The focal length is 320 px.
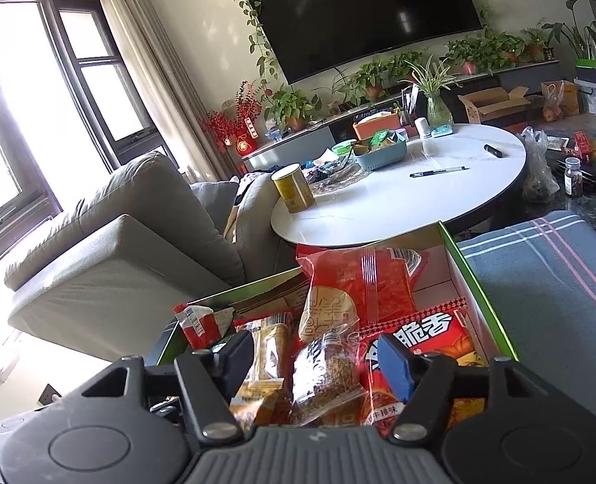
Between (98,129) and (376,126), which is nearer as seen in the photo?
(376,126)

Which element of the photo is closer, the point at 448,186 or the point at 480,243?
the point at 480,243

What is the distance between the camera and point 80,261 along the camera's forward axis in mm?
449

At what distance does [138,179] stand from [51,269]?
0.853 feet

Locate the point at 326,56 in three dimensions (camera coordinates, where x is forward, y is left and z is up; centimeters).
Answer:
(209.1, -18.8, 136.3)

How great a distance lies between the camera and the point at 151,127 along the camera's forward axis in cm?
209.3

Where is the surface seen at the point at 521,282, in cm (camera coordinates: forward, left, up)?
(24.1, -20.3, -3.4)

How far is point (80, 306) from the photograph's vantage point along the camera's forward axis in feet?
1.71

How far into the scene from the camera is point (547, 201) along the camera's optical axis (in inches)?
22.52

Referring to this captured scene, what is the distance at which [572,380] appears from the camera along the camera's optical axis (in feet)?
0.47

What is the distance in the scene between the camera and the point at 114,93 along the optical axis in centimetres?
182.3

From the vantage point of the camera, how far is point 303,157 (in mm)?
2286

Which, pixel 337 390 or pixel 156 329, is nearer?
pixel 337 390

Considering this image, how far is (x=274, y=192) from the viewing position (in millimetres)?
1041

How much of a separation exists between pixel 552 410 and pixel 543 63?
9.074ft

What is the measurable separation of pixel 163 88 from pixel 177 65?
0.35 m

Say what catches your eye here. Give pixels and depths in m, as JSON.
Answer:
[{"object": "red chip bag", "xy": [424, 341], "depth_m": 0.180}, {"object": "blue striped cloth", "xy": [573, 319], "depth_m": 0.181}]

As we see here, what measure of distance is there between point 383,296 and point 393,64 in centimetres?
226.0
